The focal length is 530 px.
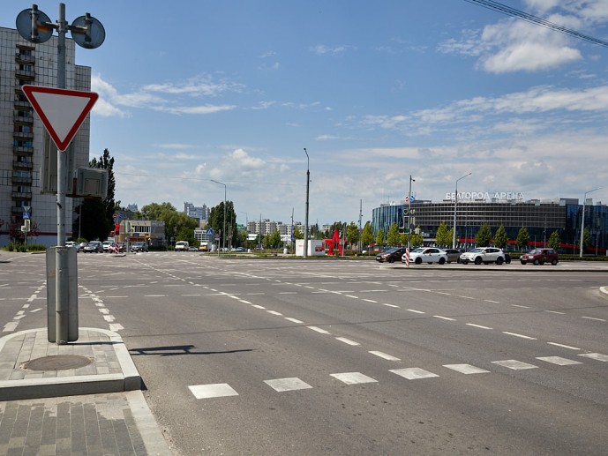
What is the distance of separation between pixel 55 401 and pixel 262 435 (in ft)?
7.74

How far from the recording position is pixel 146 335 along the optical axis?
9.68 metres

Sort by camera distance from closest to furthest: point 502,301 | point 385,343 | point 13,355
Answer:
point 13,355 < point 385,343 < point 502,301

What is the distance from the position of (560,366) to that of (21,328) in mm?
9514

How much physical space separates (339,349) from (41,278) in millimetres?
17995

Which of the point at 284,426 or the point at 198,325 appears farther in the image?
the point at 198,325

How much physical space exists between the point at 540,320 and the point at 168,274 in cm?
1849

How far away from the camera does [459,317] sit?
1351 centimetres

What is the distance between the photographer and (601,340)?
10622mm

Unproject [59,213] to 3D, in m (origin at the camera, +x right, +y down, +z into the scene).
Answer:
(-3.66, -0.22, 7.90)

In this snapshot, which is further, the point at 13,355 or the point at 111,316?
the point at 111,316

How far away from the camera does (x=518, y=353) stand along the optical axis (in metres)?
8.99

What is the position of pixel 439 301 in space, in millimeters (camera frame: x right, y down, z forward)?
(4435, 2393, 17238)

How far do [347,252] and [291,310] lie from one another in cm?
6051

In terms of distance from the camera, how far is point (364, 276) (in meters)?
28.4

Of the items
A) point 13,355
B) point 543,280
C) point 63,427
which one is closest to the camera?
point 63,427

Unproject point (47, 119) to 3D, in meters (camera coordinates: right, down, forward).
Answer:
(-3.56, -1.50, 7.32)

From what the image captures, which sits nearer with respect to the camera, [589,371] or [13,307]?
[589,371]

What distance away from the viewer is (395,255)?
1964 inches

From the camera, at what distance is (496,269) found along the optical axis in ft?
133

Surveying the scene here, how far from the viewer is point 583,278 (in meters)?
33.5

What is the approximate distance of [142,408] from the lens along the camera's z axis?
544 cm

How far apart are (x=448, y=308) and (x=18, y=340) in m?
11.3
